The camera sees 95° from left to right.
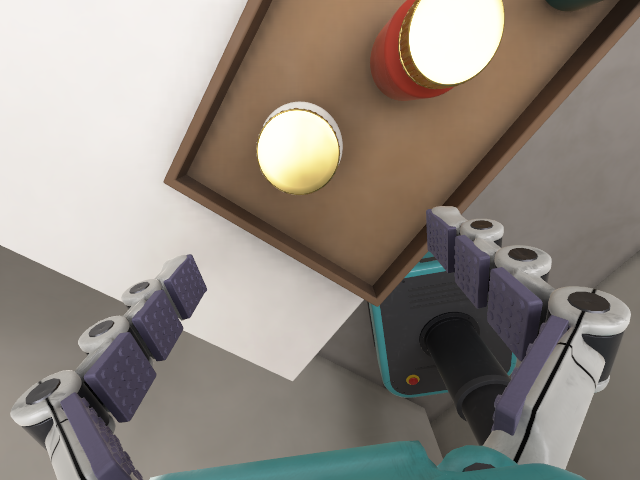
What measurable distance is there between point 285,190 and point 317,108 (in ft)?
0.187

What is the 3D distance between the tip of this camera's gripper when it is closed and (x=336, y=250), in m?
0.140

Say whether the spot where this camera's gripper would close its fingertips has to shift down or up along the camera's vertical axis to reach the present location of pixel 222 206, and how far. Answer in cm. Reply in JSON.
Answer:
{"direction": "up", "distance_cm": 3.4}

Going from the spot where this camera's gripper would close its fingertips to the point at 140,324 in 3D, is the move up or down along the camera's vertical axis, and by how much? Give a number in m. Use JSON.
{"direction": "down", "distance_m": 0.025}

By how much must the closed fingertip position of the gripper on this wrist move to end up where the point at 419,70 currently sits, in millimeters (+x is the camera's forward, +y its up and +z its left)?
(1, 92, -55)

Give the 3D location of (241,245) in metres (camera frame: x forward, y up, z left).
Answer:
(0.291, -0.005, 0.077)

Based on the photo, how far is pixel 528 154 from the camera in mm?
983

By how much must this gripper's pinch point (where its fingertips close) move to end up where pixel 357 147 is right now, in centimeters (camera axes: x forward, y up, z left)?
(10.0, 8.4, -3.6)

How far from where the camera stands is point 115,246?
28.9 cm

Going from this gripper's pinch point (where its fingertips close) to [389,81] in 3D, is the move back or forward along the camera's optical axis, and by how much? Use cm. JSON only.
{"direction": "forward", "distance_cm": 4.0}

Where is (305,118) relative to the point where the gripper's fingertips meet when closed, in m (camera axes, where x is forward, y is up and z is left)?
(0.009, 0.071, 0.003)

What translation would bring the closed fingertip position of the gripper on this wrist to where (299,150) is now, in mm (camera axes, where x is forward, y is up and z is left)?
(16, 56, 7)

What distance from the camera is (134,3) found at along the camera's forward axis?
0.700 ft

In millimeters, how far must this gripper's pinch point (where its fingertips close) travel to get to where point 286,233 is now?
134

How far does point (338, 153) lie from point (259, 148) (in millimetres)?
44

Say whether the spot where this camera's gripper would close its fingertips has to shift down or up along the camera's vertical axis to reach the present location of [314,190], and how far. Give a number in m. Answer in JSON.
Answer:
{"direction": "up", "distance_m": 0.035}

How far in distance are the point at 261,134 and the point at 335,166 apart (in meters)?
0.044

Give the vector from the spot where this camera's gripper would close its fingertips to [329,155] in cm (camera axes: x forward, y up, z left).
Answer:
(1.7, 5.3, -1.0)

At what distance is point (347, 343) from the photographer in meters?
1.296

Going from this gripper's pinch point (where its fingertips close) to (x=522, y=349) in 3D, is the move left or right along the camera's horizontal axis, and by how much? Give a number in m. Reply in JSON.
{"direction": "right", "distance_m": 0.062}
